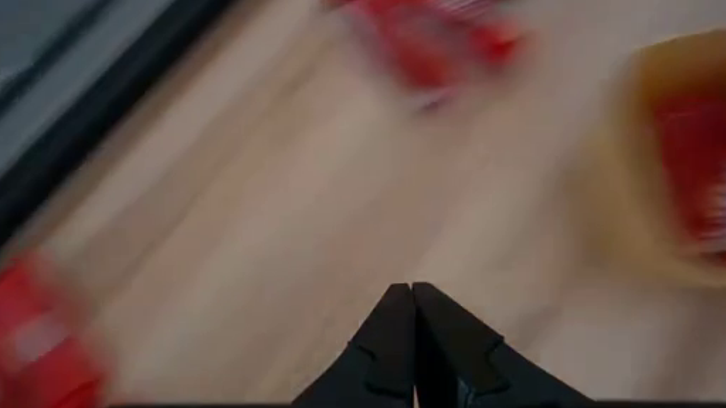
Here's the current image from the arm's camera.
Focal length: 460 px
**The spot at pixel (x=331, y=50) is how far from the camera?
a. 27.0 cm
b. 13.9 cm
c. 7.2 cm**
a

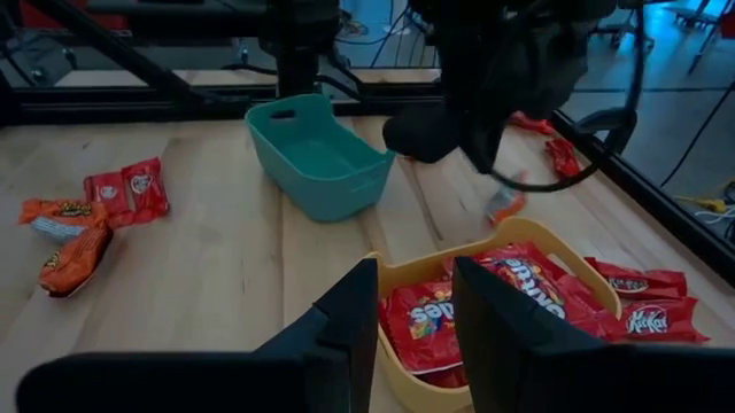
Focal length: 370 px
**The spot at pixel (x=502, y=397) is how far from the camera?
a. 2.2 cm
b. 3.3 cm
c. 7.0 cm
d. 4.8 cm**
c

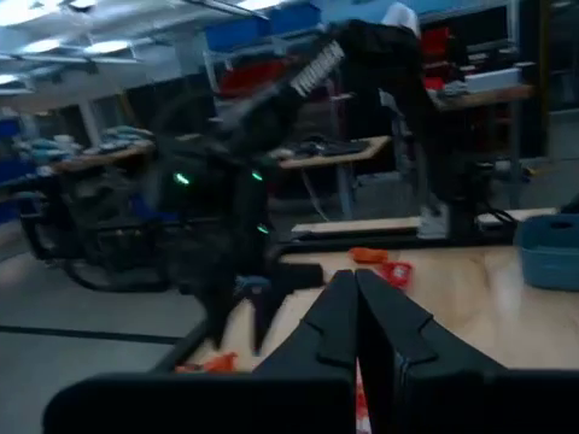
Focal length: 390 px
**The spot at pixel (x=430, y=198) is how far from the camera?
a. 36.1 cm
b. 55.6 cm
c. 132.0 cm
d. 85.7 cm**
d

